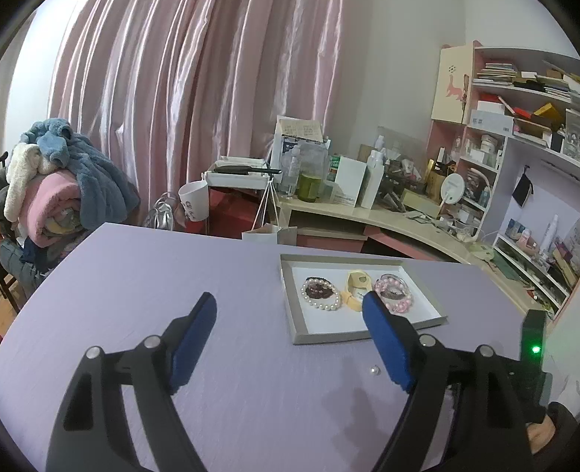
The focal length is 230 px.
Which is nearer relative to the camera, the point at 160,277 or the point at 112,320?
the point at 112,320

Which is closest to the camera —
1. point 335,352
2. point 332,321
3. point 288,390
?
point 288,390

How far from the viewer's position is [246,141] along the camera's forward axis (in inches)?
38.55

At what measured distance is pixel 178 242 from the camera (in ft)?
1.466

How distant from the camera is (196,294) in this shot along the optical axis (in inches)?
13.09

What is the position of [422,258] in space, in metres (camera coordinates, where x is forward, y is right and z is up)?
(0.796, 0.528, -0.088)

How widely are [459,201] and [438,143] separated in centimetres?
44.2

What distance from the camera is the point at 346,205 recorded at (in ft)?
3.011

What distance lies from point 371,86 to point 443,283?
1050mm

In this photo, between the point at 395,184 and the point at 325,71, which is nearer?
the point at 325,71

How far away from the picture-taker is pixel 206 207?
68.3 cm

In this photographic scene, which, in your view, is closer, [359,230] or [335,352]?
[335,352]

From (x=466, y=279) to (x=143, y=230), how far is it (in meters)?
0.887

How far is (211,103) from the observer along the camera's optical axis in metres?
0.891

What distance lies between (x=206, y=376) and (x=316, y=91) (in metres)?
1.147

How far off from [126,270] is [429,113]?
63.28 inches

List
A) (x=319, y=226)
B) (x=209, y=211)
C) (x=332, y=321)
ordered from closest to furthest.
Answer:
(x=332, y=321), (x=209, y=211), (x=319, y=226)

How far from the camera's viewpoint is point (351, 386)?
0.767 feet

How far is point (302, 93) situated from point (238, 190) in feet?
1.907

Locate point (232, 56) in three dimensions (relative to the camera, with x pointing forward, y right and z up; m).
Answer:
(0.790, -0.268, 0.831)

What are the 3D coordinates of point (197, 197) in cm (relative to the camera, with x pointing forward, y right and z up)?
(63.7, -27.8, 11.5)

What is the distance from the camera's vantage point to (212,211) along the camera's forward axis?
747 mm

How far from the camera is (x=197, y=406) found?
179 mm
